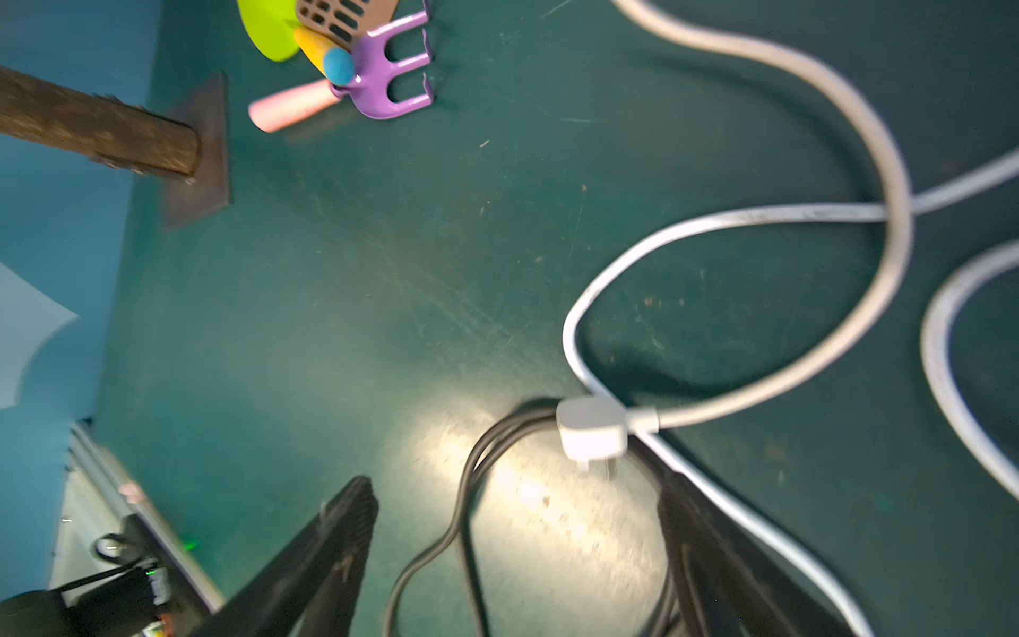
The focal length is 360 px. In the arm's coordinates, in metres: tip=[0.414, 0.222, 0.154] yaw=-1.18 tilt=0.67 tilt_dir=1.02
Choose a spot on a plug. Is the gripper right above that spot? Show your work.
Plug: pixel (592, 433)
Spot straight below the gripper: (593, 414)
Offset right in the picture: about 0.000 m
Offset up in the picture: about -0.007 m
Picture right, in the arm's axes = (cos(yaw), sin(yaw)) = (cos(-1.18), sin(-1.18)) = (0.381, -0.925)
Picture up, in the arm's axes = (-sin(yaw), cos(yaw)) = (0.925, 0.381)
Move = offset right * picture right + offset up * picture up = 0.000 * (0.381, -0.925) + (-0.007) * (0.925, 0.381) = (-0.006, -0.003) m
Goal = tip + move = (0.414, 0.222) + (-0.006, -0.003) = (0.408, 0.219) m
Distance to move = sqrt((-0.006)^2 + (-0.003)^2) = 0.007 m
Lined up (within 0.02 m)? 0.007 < 0.02, so yes
